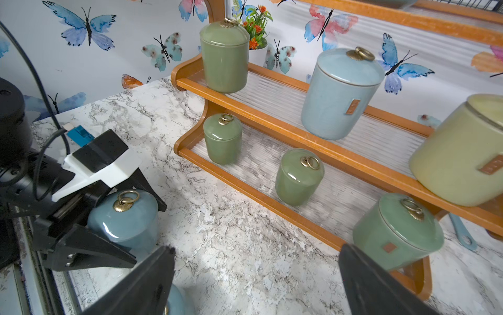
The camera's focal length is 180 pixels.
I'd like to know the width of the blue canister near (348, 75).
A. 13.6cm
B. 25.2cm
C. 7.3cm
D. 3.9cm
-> C
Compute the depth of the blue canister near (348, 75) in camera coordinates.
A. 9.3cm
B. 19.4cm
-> B
